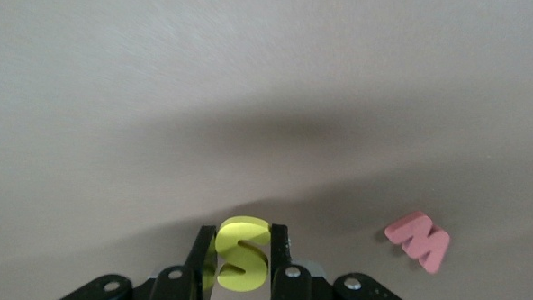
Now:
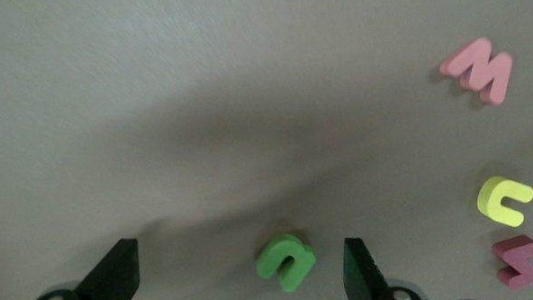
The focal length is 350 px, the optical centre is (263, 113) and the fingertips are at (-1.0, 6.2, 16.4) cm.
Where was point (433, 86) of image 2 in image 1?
[377, 244]
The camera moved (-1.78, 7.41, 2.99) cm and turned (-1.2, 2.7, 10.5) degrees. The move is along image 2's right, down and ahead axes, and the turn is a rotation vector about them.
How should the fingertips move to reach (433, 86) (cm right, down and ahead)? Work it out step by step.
Same point in image 1: (377, 244)
Lens distortion: small
With the camera's turn undone = (377, 244) rotated by (1.2, -2.7, -10.5) degrees = (379, 213)
Parallax in y = 213 − 86 = 127 px
Pixels from centre = 213 − 113 = 100 px
Depth = (focal length × move down − pixels from centre × move ahead) ÷ parallax = (350 × 7.41 − 100 × 2.99) ÷ 127 = (2593.5 − 299) ÷ 127 = 2294.5 ÷ 127 = 18.1 cm
Right of the camera = (x − centre x) × depth ÷ focal length = (433 − 263) × 18.1 ÷ 350 = 8.8 cm
Down from the camera = (y − centre y) × depth ÷ focal length = (86 − 113) × 18.1 ÷ 350 = -1.4 cm
Offset = (right, down, depth) − fingertips = (8.8, -1.4, 18.1) − (-1.0, 6.2, 16.4) = (9.8, -7.6, 1.7) cm
Between the fingers? no
